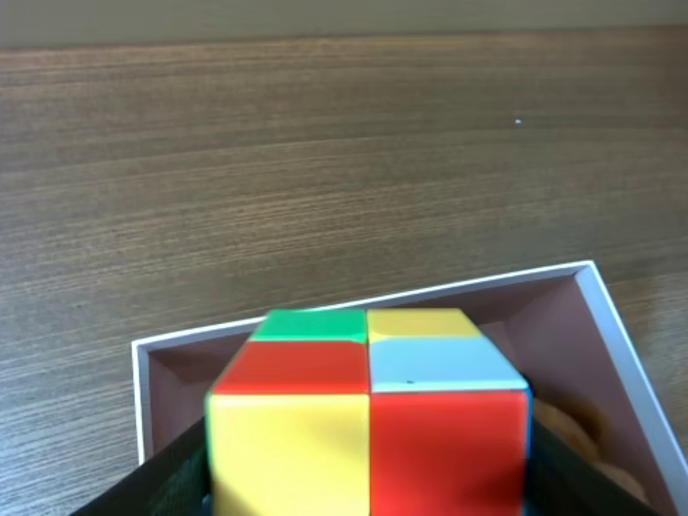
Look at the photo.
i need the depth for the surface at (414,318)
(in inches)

approx. 4.3 inches

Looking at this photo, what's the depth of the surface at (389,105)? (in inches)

approx. 13.6 inches

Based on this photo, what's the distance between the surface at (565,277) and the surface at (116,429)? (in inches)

approx. 9.0 inches

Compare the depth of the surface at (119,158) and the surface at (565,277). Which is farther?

the surface at (119,158)

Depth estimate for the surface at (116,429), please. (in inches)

approx. 9.3 inches

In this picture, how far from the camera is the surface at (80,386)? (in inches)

approx. 9.6 inches

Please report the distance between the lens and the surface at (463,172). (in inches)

approx. 12.9 inches

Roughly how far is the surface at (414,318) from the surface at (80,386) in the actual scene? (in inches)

approx. 8.2 inches

